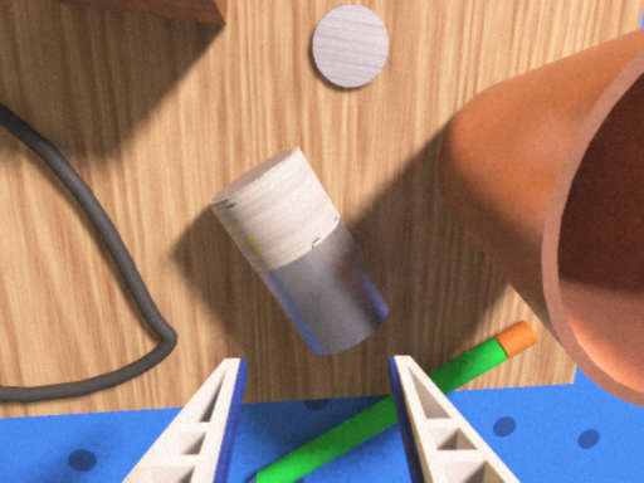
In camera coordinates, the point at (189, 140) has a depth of 6.3 inches.
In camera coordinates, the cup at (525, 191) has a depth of 3.7 inches.
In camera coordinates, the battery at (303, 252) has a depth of 5.5 inches.
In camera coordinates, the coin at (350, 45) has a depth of 6.1 inches.
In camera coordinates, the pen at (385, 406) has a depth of 7.5 inches.
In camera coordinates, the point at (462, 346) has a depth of 7.7 inches.
